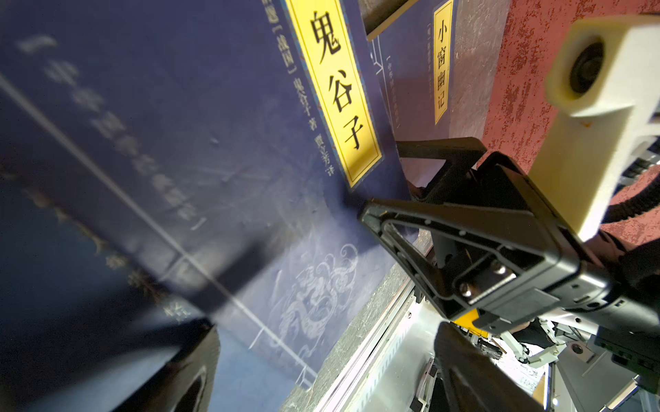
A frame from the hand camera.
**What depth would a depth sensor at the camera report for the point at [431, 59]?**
0.19 metres

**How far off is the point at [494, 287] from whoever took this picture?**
0.11 metres

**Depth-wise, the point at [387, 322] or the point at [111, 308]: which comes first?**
the point at [111, 308]

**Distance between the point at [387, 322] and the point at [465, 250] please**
0.24 metres

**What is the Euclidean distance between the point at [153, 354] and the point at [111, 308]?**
0.02 metres

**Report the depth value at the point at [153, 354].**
0.08 metres

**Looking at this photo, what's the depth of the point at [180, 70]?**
0.06 metres

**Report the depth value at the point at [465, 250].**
0.12 metres

